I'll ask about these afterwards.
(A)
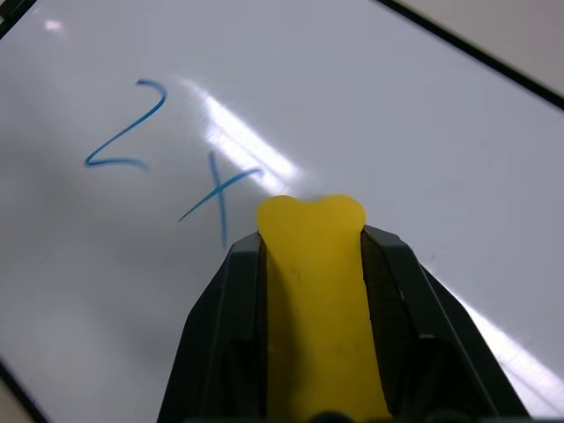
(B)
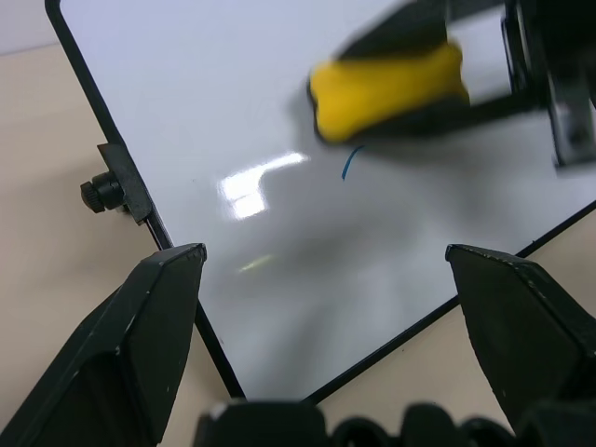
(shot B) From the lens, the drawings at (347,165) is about 18 cm away.
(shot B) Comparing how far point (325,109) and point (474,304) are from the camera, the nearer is point (474,304).
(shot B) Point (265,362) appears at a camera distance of 15 cm.
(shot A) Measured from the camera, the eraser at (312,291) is 9 cm away.
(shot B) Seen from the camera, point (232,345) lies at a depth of 15 cm.
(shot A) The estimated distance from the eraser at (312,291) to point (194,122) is 9 cm.
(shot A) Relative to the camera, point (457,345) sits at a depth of 6 cm.
